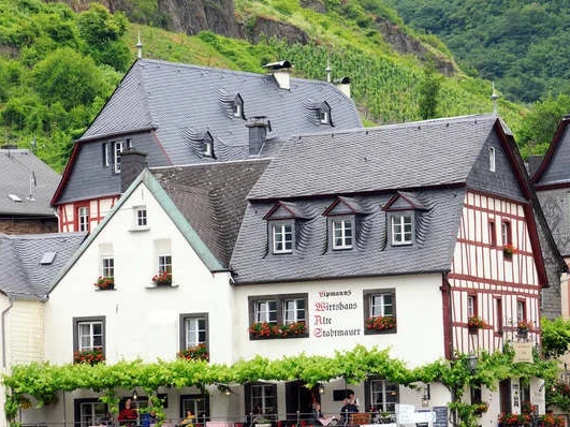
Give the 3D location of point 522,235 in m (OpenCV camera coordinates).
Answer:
(6.72, 0.62, 56.32)

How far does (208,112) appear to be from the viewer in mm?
68809

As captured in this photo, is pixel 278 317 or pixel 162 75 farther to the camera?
pixel 162 75

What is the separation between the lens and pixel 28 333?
53741 mm

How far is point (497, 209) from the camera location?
54570 millimetres

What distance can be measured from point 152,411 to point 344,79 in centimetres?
2990

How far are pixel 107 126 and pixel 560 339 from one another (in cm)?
1936

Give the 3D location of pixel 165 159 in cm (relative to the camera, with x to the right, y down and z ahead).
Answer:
(-395, -180, 6587)

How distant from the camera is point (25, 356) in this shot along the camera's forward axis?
53.6 m

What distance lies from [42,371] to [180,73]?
772 inches

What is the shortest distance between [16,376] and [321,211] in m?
9.17

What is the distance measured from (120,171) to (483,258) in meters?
14.9

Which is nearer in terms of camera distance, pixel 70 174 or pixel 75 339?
pixel 75 339

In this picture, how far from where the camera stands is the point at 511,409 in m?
54.0

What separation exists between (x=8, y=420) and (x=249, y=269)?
757 cm

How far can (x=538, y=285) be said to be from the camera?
57229 mm

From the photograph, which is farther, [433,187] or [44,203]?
[44,203]

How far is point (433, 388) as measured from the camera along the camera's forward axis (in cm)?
5016

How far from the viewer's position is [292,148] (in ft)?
183

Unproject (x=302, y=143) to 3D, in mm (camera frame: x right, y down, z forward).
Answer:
(483, -1979, 55969)

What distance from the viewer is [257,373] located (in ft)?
166
